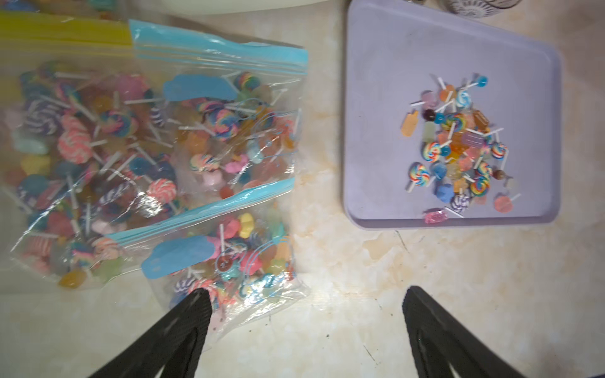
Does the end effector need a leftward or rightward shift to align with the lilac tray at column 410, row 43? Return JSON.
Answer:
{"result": "right"}
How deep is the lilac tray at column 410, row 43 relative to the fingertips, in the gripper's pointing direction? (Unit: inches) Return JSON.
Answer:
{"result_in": 10.3}
